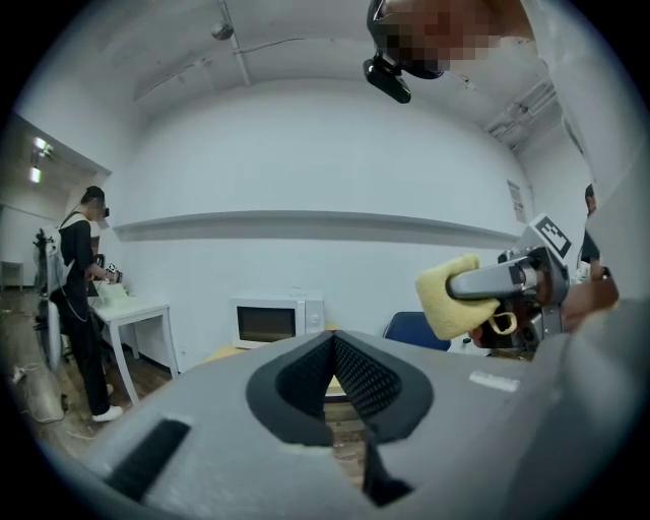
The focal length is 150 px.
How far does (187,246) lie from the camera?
3.507 ft

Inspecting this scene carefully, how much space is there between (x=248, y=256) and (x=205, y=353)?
3.182ft

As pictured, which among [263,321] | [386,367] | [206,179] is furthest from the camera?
[206,179]

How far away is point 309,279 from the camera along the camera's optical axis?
1.08 meters

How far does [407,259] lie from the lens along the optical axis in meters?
1.12

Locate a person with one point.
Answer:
(82, 296)

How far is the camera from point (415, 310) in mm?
1086

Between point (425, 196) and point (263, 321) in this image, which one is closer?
point (263, 321)

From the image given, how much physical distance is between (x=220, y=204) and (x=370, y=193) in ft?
3.53

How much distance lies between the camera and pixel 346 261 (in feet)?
3.61

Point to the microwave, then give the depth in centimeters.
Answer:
[277, 321], 66.9 centimeters

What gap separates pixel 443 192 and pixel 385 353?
1.47 m

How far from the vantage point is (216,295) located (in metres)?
1.05

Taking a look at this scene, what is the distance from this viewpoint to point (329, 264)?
1.10 metres

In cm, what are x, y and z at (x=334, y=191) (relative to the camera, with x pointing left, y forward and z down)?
(-5.3, 99.0, -45.9)

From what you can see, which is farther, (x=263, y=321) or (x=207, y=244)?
(x=207, y=244)

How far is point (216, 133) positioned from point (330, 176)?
1.21m

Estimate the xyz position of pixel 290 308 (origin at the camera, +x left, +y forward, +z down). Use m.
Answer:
(0.163, 0.669, 0.225)

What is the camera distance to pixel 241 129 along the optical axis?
1011mm
